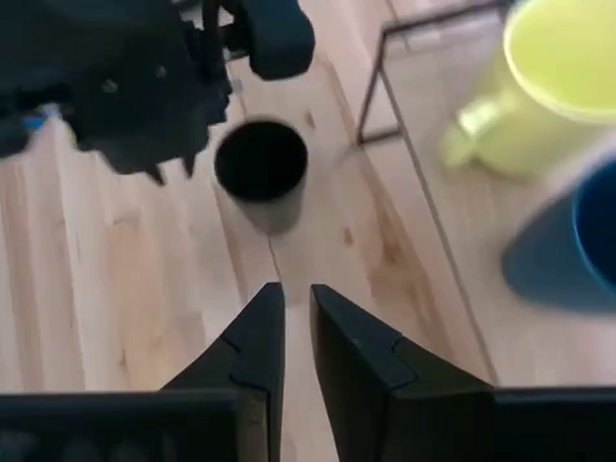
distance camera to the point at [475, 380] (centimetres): 7
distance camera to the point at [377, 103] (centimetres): 50
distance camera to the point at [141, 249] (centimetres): 45
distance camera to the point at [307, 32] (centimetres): 22
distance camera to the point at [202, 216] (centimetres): 46
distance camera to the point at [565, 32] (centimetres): 27
